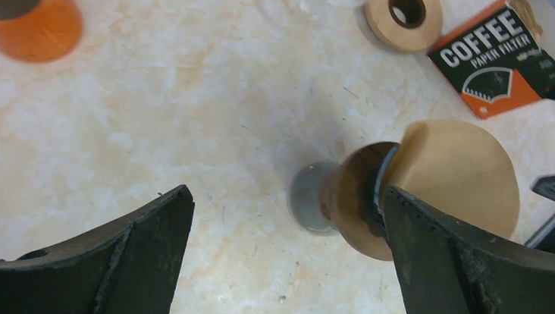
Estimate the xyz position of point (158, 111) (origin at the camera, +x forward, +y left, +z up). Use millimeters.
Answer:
(369, 132, 51)

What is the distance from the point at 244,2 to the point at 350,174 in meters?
0.273

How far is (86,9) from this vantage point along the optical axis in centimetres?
36.1

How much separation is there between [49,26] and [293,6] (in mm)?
273

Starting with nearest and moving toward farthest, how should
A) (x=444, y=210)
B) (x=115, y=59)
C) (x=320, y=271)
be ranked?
(x=444, y=210)
(x=115, y=59)
(x=320, y=271)

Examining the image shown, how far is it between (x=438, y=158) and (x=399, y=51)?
1.048 feet

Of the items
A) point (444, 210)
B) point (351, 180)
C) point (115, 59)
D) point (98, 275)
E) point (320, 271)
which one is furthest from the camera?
point (320, 271)

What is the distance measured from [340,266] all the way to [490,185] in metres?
0.239

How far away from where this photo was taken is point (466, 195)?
0.655 ft

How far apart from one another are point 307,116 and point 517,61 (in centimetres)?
26.4

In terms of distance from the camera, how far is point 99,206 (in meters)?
0.344

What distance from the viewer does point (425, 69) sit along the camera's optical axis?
0.472 metres

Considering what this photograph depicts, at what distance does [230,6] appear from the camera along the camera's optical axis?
0.405 m

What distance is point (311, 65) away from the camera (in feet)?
1.394

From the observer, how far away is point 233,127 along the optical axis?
0.389 m

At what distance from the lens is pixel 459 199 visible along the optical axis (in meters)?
0.198

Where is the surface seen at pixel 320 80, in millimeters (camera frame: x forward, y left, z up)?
(426, -56, 100)

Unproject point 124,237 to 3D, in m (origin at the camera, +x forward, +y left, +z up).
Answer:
(0.089, 0.041, -0.022)

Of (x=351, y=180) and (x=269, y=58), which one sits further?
(x=269, y=58)

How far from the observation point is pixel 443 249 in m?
0.091

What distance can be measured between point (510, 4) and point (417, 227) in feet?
1.257

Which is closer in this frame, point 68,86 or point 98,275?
point 98,275

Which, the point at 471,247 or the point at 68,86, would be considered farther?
the point at 68,86
